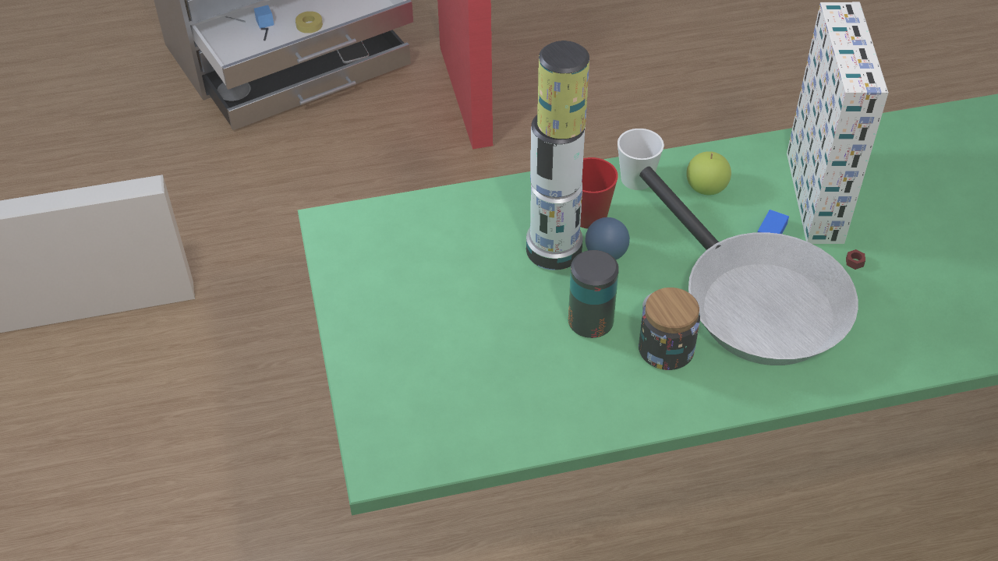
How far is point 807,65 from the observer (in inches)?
75.52

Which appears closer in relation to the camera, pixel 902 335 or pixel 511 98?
pixel 902 335

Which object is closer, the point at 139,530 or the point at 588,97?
the point at 139,530

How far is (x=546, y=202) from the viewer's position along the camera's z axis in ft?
5.889

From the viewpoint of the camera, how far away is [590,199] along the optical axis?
1892mm

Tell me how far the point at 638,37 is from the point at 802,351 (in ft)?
6.399

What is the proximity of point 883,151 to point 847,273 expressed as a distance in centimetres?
33.4

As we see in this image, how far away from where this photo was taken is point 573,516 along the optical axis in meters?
2.543

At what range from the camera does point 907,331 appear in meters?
1.814

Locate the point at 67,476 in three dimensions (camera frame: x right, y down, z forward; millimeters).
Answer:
(-894, 406, 2615)

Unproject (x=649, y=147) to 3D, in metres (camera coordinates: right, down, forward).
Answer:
(0.240, -0.211, 2.004)

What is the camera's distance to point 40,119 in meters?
3.354

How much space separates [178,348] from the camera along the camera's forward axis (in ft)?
9.306

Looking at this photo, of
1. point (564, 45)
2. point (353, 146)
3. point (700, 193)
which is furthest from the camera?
point (353, 146)

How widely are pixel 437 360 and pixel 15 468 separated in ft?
4.191

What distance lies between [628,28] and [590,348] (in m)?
1.990

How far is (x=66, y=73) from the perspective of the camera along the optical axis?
11.415 ft
